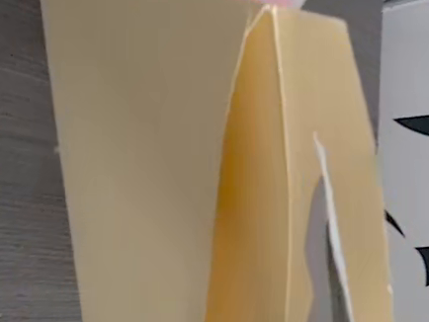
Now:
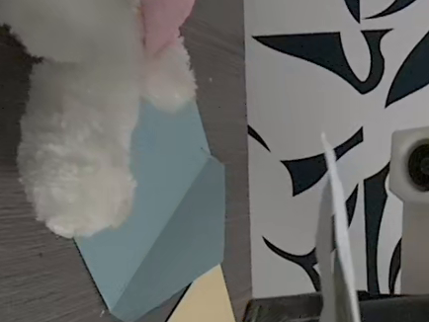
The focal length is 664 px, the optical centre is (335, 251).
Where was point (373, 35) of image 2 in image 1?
out of view
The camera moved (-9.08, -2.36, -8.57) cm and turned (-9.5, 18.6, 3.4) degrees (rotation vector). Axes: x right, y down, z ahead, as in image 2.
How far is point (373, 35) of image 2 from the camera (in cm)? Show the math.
Same point in image 1: out of view, so can't triangulate
Estimated depth ≈ 78.8 cm
